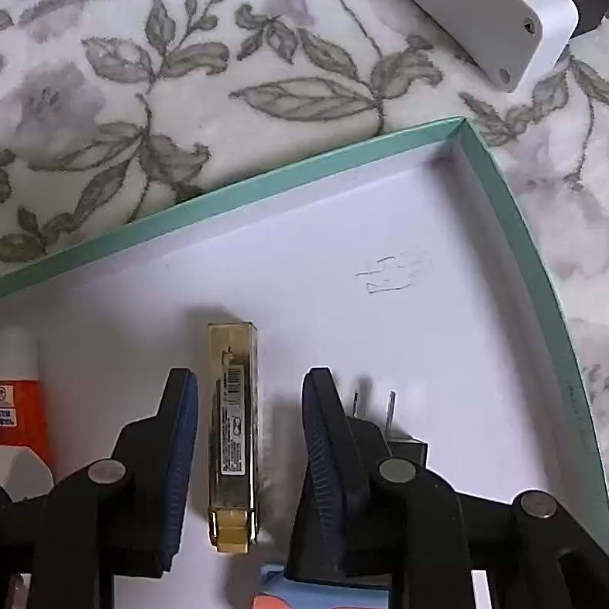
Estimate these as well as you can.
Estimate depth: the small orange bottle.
About 6.5 inches

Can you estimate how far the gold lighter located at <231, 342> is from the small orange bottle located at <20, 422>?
About 3.7 inches

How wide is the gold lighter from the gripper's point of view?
About 0.6 inches

